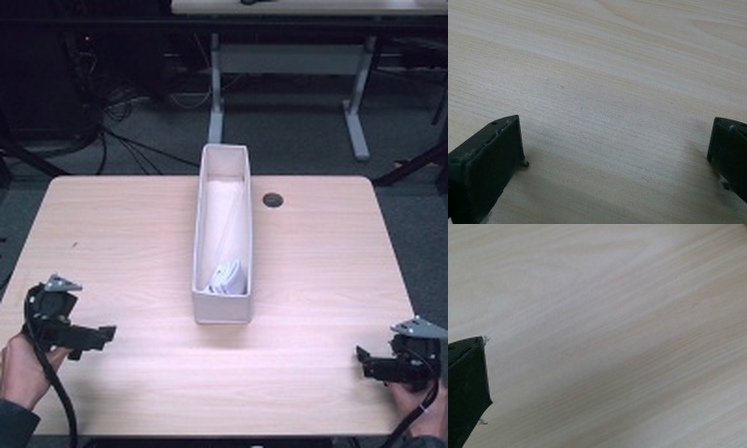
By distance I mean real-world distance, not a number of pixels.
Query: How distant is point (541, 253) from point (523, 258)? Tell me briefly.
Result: ~14 millimetres
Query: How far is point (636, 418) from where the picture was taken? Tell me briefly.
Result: Depth: 177 millimetres.
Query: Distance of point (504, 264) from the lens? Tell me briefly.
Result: Approximately 200 millimetres.
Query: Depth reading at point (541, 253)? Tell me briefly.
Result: 204 millimetres.
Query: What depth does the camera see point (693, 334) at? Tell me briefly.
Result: About 195 millimetres from the camera.
